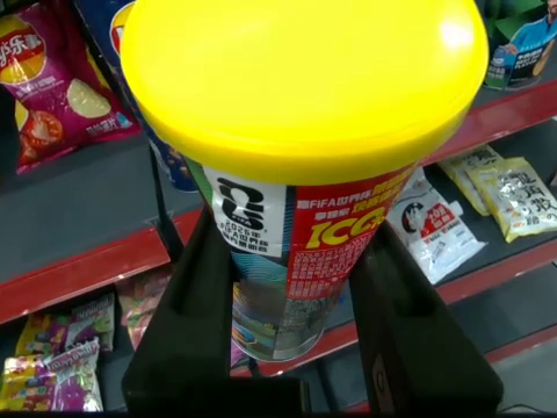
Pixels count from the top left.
The estimated distance from the spot at x=21, y=267 to the shelf located at x=51, y=220 is 6 cm.
The depth of the spot at x=65, y=214 is 41 cm.
Looking at the shelf located at x=51, y=220 and the spot at x=117, y=361, the one further back is the spot at x=117, y=361.
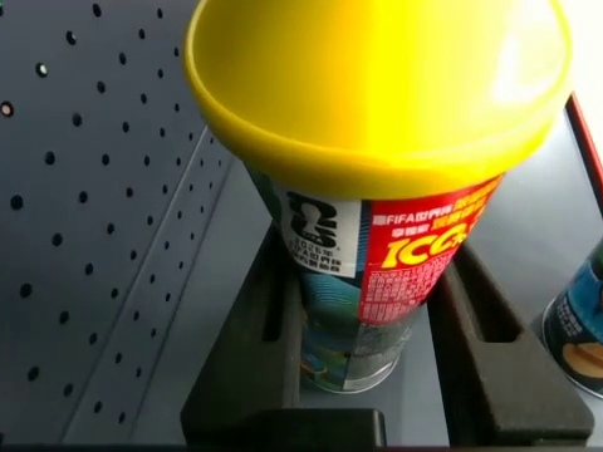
The estimated distance from the spot at x=86, y=348 to the spot at x=102, y=160 is 10 cm.
The depth of the spot at x=102, y=160 is 23 cm.
Looking at the spot at x=244, y=242 and the spot at x=118, y=235, the one further back is the spot at x=244, y=242.
